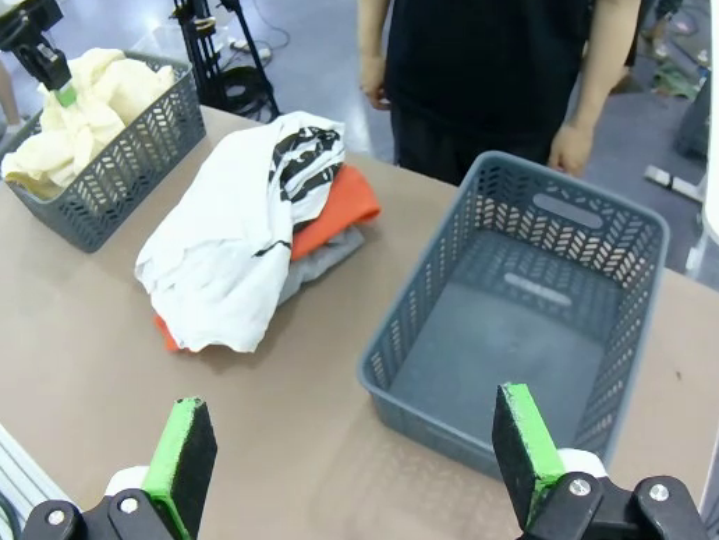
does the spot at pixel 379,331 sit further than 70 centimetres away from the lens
No
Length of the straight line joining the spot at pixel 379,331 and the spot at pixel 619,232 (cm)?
29.9
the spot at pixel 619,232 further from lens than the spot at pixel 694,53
No
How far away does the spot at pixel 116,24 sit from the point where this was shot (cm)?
289.3
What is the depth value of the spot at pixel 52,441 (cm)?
51.7
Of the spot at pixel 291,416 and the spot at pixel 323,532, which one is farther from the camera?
spot at pixel 291,416
